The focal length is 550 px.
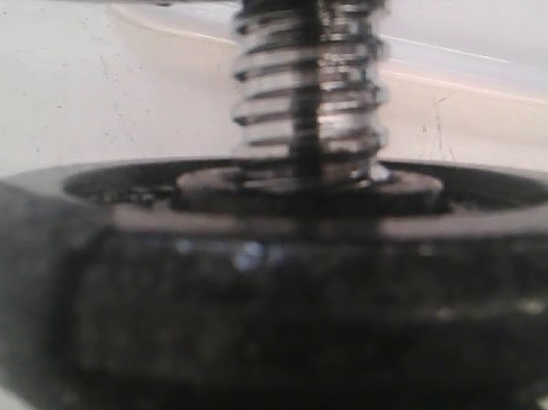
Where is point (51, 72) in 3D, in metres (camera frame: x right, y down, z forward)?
(-0.063, -0.038, 0.159)

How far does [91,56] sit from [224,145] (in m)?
0.046

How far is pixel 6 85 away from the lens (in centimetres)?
15.7

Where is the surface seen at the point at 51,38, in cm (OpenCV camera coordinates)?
(-6.3, -4.7, 15.8)

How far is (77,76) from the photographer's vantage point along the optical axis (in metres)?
0.160

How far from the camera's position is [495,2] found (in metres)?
0.187

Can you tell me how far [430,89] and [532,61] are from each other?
0.128 feet

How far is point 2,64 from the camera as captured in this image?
0.156 metres

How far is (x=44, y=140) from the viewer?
160 mm

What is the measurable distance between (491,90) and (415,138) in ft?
0.104

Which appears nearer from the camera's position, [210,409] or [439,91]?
[210,409]

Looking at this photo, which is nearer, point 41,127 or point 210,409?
point 210,409

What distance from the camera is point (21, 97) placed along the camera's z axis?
0.158 metres

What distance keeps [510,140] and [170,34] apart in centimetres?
11.7

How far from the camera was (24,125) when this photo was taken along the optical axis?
15.8cm

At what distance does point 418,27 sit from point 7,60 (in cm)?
12.8

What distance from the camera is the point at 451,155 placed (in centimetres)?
18.2

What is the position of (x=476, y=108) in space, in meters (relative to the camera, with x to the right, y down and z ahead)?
(0.069, -0.033, 0.183)

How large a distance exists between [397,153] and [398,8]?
0.167 feet

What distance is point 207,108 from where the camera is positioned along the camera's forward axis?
0.169 meters
